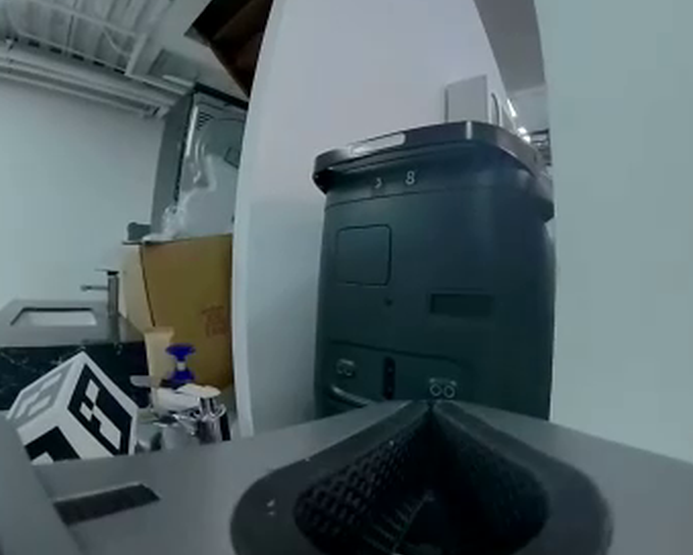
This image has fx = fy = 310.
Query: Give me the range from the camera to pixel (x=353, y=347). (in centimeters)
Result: 68 cm.
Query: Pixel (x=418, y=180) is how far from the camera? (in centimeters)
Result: 57 cm.
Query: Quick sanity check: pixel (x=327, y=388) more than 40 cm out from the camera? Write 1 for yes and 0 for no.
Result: 1
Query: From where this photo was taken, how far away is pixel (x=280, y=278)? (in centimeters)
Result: 90 cm.
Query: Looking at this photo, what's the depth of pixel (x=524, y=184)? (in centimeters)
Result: 50 cm.
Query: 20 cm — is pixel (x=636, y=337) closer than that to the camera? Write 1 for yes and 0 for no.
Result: 1
